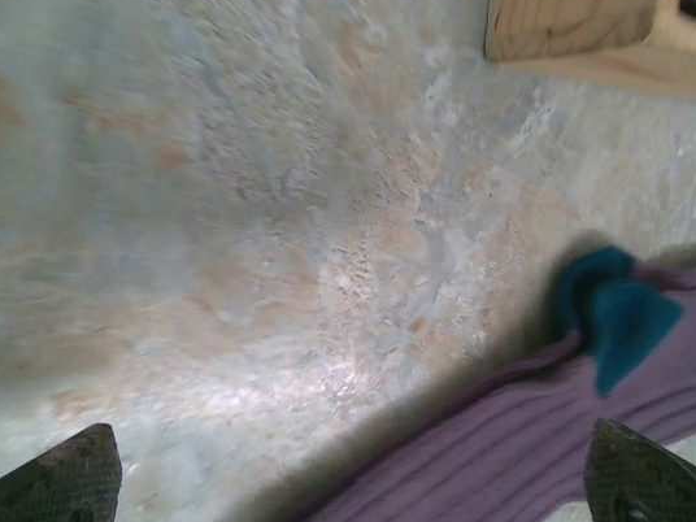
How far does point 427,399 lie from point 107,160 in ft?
0.377

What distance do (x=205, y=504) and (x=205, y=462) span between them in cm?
1.3

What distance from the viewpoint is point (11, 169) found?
98 millimetres

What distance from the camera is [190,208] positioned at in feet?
0.378

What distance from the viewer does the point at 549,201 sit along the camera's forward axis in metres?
0.165

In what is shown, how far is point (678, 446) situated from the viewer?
24.5 cm

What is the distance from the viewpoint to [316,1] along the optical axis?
4.59 inches

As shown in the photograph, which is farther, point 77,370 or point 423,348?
point 423,348

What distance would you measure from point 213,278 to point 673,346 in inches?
7.25

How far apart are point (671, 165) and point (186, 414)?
18.8 cm

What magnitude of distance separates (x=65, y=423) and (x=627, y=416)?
20.3cm

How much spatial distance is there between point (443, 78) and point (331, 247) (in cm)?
5.4

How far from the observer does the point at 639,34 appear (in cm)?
10.0

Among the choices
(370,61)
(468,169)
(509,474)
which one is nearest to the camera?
(370,61)

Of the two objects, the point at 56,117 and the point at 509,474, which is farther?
the point at 509,474

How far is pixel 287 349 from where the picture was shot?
13.5 cm

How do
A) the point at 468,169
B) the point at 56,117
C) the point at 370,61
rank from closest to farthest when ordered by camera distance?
the point at 56,117 → the point at 370,61 → the point at 468,169

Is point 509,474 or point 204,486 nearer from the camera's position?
point 204,486

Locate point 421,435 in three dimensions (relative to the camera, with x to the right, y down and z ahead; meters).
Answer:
(0.024, 0.056, 0.162)

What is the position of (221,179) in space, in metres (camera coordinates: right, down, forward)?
(-0.029, -0.018, 0.117)

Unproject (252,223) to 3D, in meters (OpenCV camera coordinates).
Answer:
(-0.023, -0.009, 0.122)

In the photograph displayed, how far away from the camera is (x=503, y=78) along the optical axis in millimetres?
145

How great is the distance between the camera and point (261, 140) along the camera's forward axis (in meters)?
0.119
